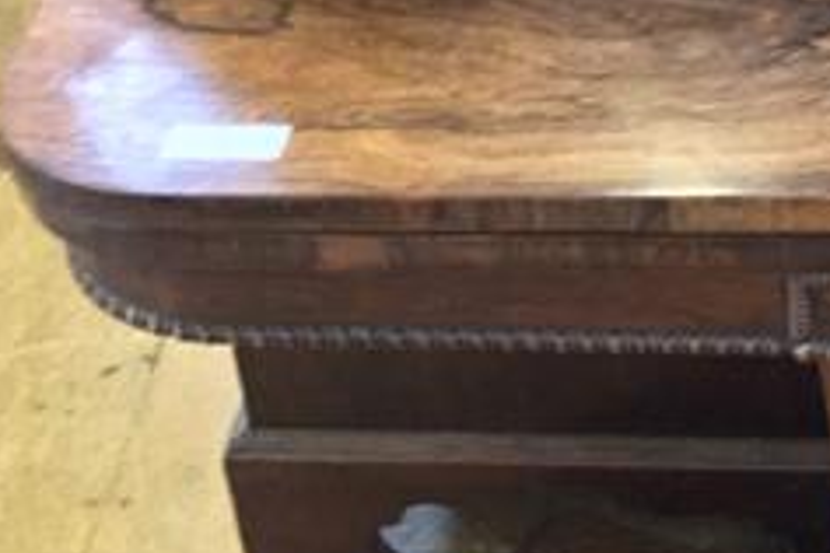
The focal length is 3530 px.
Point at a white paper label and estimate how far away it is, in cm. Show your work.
Pixel: (225, 141)
Opposite edges: (159, 145), (288, 138)
Size in pixels = √((288 - 159)² + (145 - 138)²) = 129 px
Actual size ≈ 6.5 cm
Depth = focal length · actual size / size in pixels = 3530 · 6.5 / 129 = 177.9 cm
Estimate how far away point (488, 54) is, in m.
1.824
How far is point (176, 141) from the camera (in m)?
1.764
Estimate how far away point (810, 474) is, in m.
2.336
